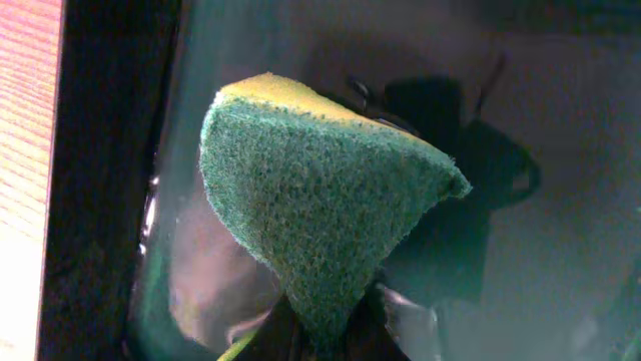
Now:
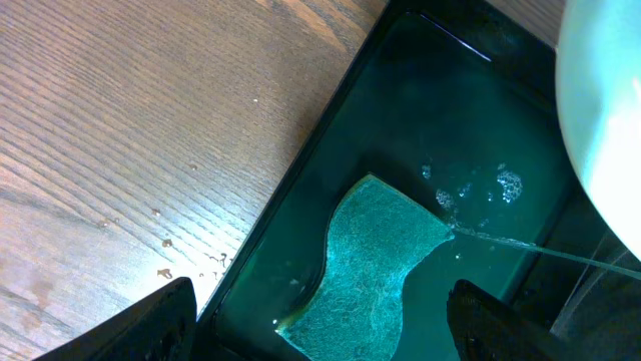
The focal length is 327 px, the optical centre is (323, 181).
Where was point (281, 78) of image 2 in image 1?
out of view
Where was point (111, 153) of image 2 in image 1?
out of view
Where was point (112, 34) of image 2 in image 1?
out of view
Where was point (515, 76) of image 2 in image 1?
out of view
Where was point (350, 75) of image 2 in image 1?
out of view
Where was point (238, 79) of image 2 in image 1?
out of view
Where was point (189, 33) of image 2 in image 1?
out of view
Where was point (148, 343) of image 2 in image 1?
on the gripper
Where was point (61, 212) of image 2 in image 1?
out of view
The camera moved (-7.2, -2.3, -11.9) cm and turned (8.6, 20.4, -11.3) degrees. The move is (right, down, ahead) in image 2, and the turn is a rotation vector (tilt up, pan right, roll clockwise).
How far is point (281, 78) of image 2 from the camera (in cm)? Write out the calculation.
Same point in image 1: out of view, so can't triangulate
Depth by eye ≈ 22.1 cm
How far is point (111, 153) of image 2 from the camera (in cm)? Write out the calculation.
Same point in image 1: out of view, so can't triangulate
Depth by eye ≈ 21.2 cm
